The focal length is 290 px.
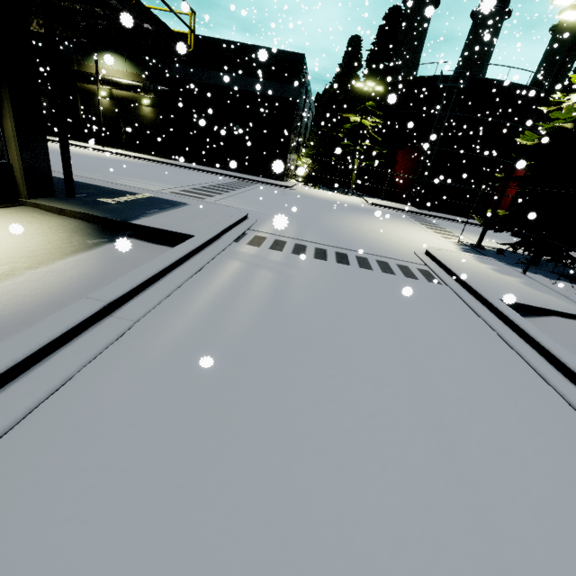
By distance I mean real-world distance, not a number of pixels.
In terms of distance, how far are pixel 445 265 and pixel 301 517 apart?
948cm

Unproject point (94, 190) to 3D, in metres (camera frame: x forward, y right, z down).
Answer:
(10.65, -7.17, -3.61)

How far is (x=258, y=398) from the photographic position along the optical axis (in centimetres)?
334

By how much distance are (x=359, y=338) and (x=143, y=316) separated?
3.49 m

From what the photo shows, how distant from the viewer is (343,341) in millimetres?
4750

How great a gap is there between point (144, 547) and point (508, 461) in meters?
3.61

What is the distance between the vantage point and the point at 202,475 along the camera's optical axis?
2453 millimetres

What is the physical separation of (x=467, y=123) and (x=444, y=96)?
345cm

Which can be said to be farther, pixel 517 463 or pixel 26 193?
pixel 26 193

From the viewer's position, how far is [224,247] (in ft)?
26.0

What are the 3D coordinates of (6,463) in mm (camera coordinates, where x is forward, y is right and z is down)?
(2281, -2228, 1394)

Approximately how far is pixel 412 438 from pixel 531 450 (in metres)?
1.49

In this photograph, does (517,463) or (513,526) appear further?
(517,463)

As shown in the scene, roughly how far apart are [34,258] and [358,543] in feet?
22.7

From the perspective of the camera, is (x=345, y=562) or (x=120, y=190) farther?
(x=120, y=190)

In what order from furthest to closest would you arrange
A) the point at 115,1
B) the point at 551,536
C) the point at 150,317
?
the point at 115,1 → the point at 150,317 → the point at 551,536

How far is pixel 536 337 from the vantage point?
5598 millimetres

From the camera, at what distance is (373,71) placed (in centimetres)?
2859

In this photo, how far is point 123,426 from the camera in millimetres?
2744

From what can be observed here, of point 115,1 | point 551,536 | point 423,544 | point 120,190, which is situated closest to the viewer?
point 423,544

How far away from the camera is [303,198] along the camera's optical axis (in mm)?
22328

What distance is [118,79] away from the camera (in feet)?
89.0

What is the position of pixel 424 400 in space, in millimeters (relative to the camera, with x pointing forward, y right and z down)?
(3809, 1803, 1494)
